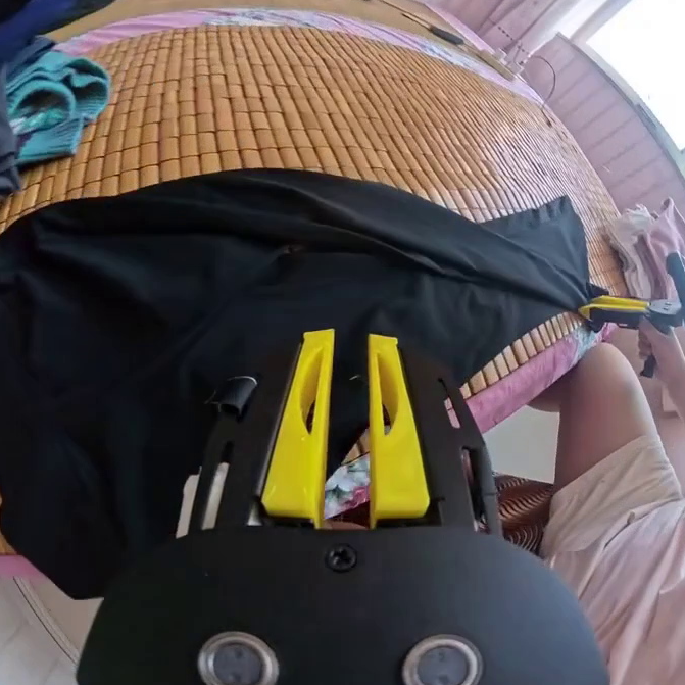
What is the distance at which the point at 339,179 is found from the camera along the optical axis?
0.304 m

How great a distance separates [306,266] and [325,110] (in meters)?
0.284

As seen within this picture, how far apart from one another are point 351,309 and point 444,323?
0.354ft

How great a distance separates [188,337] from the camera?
22.1cm

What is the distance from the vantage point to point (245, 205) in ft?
0.838

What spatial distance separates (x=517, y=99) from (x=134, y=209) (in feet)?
3.790

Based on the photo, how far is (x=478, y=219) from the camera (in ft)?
1.253

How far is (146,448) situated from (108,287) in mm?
139

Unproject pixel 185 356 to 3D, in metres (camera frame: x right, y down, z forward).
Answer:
(-0.130, 0.013, 0.218)

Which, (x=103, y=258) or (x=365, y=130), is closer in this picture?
(x=103, y=258)

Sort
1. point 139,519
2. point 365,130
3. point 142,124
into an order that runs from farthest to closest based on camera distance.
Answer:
point 365,130, point 142,124, point 139,519

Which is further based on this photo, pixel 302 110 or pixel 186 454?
pixel 302 110

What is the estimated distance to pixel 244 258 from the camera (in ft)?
0.816

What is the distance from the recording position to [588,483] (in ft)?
0.970

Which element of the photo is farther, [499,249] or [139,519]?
[499,249]

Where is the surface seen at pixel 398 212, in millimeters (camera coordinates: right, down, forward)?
(65, -151, 311)

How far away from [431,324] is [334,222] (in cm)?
14.7

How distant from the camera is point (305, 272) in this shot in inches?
10.41

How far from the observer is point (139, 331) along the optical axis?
0.209 meters

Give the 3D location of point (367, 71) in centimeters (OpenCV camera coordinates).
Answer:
(4.1, -52.8, 40.8)

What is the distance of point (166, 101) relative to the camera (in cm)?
26.6

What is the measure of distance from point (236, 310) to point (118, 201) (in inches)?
6.82

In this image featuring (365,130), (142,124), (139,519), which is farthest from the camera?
(365,130)
